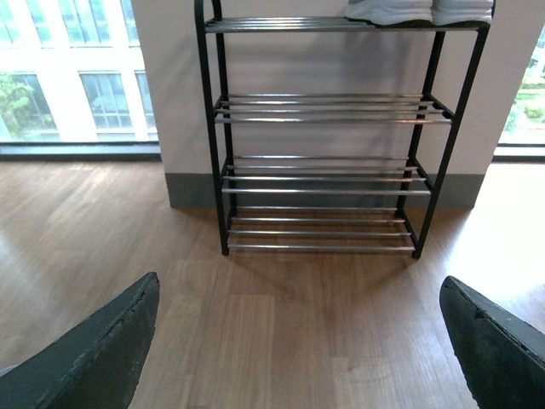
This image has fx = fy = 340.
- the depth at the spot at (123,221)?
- It's roughly 1.016 metres from the lens.
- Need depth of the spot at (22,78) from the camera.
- Its depth is about 1.326 metres.
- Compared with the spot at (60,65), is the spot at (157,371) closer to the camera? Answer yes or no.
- Yes.
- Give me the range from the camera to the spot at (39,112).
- Estimated at 1.393 metres.
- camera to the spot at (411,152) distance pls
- 0.946 metres or so.
